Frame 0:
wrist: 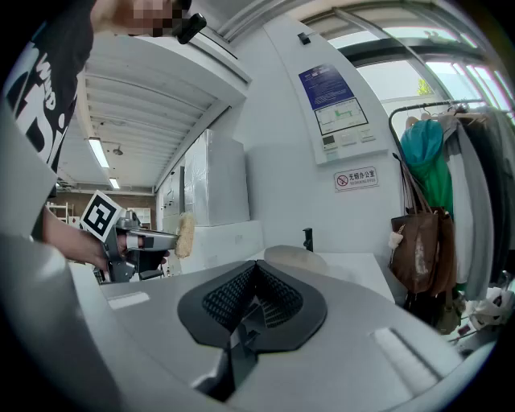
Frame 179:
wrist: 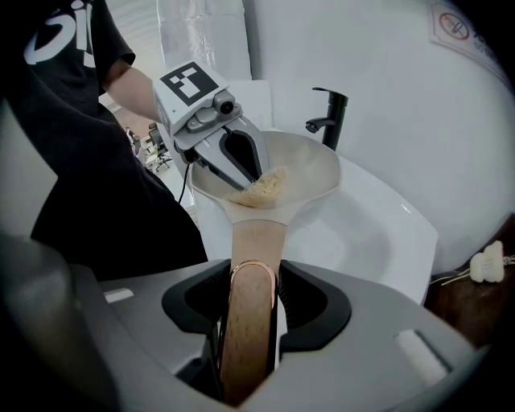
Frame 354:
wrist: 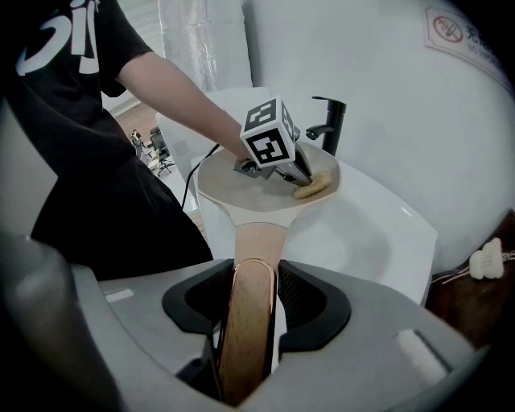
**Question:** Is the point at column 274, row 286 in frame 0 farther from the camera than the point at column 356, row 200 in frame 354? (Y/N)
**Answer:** N

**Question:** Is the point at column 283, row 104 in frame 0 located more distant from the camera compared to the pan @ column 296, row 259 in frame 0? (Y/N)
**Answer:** Y

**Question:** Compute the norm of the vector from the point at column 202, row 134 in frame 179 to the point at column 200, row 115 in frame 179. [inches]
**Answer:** 0.9 in

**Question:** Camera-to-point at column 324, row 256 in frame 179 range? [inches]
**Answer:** 7.1 in

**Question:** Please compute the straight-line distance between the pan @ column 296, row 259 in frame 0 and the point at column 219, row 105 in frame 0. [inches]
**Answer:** 77.5 in

